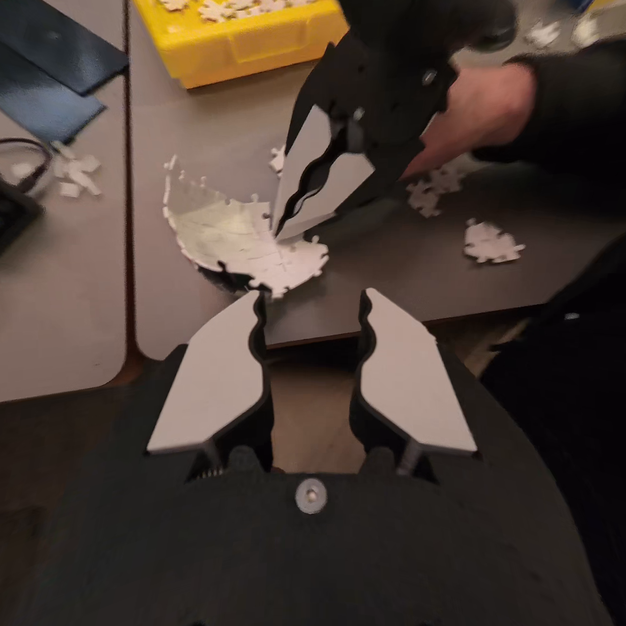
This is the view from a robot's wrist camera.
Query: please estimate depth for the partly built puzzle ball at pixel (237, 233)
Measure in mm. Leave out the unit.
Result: 224
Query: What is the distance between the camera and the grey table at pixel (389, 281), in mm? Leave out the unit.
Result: 243
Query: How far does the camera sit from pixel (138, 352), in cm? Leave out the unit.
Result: 24.7
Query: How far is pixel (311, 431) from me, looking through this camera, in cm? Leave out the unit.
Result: 24.1
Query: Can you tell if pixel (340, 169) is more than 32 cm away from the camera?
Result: no
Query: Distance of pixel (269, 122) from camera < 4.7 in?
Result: no
